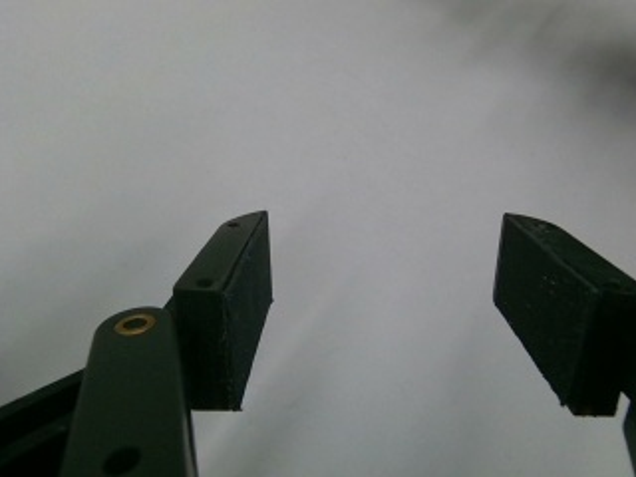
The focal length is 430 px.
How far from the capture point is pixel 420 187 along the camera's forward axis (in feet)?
0.697

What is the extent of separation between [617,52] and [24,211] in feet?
1.257

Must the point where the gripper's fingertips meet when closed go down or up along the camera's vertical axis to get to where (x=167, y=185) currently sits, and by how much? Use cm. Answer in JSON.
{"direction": "up", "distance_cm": 2.5}

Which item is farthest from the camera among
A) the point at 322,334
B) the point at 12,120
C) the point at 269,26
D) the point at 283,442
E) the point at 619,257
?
the point at 269,26

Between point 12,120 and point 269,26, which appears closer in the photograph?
point 12,120

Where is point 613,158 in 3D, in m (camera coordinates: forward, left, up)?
(0.249, -0.178, 0.049)

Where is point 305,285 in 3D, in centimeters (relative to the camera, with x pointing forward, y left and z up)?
(17.8, 0.5, -1.9)

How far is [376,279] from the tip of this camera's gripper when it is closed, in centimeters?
7.6

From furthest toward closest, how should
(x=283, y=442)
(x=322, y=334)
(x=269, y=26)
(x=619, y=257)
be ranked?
(x=269, y=26) > (x=619, y=257) > (x=322, y=334) > (x=283, y=442)

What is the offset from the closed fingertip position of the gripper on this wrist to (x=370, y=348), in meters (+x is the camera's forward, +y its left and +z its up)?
(0.058, -0.005, -0.042)

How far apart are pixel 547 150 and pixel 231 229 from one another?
216 mm

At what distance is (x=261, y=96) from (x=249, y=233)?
0.149 m

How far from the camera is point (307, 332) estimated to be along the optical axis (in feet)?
0.552

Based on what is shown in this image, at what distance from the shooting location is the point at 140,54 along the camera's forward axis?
0.224 metres

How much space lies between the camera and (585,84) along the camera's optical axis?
27.9cm

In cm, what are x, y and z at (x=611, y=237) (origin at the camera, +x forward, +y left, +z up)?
(21.9, -15.5, 0.1)

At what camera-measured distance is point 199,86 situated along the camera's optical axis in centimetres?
22.0

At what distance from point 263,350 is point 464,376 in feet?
0.264

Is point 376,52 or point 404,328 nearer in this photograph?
point 404,328

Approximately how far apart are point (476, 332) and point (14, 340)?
0.172 m

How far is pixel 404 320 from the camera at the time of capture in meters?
0.177

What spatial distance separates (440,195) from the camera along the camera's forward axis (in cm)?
21.2

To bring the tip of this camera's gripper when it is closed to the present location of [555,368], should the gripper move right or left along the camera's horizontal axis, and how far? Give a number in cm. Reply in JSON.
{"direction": "right", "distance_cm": 3.0}

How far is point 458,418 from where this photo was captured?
6.35 inches

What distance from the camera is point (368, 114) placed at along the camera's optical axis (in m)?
0.231

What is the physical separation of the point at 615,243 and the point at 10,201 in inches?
11.03

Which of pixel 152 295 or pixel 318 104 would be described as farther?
pixel 318 104
